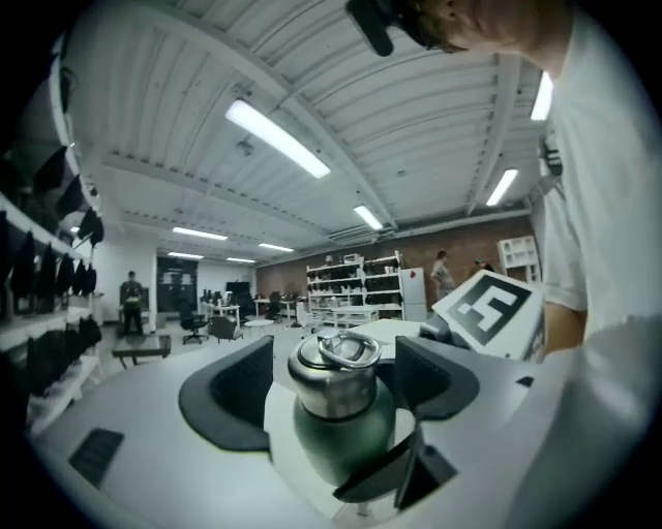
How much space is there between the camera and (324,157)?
1.866 meters

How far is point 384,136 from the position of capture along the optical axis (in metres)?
1.549

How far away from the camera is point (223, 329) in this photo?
6.917ft

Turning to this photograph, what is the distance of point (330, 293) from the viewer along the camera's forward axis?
14.967ft

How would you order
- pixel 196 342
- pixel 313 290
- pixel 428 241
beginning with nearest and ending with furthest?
pixel 196 342
pixel 428 241
pixel 313 290

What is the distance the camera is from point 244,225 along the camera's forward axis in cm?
357.5

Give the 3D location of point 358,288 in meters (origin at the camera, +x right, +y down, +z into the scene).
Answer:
(0.712, 0.733, 4.414)

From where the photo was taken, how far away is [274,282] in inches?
212.69

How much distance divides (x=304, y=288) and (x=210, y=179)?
158.99 inches

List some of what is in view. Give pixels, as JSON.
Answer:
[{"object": "lid", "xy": [333, 364]}]

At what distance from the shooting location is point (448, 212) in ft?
11.753

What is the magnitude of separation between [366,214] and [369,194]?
45.1 cm

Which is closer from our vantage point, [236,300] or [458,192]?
[458,192]

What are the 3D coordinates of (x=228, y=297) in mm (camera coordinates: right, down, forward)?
(-3296, 1058, 4295)

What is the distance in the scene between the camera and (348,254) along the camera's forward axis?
501.7 centimetres

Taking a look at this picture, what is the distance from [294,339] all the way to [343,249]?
10.124 feet

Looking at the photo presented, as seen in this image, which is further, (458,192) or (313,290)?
(313,290)

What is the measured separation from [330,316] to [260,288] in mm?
2895
